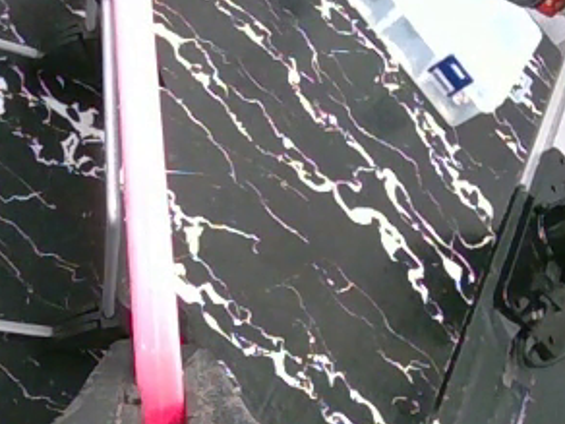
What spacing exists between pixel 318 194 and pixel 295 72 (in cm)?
9.1

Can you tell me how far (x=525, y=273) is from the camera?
64.6cm

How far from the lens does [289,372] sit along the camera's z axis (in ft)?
1.531

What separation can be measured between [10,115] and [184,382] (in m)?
0.331

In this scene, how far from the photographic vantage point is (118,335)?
38.4 cm

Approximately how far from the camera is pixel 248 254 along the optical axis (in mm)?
481

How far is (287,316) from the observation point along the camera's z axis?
48.2cm

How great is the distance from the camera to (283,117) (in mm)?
549

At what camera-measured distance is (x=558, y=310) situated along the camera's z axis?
25.62 inches

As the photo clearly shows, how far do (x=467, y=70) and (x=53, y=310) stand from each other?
1.252ft

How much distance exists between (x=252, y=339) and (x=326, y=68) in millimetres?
224

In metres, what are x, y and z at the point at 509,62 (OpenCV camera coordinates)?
(0.175, -0.116, 0.688)

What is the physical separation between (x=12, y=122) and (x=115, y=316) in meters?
0.113

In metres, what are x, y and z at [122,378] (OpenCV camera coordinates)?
(-0.023, 0.024, 0.116)

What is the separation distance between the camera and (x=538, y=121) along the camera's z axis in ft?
2.542

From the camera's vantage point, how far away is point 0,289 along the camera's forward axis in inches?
14.61

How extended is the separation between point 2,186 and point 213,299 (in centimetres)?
12.9

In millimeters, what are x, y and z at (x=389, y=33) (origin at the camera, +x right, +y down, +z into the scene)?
(78, -133, 653)
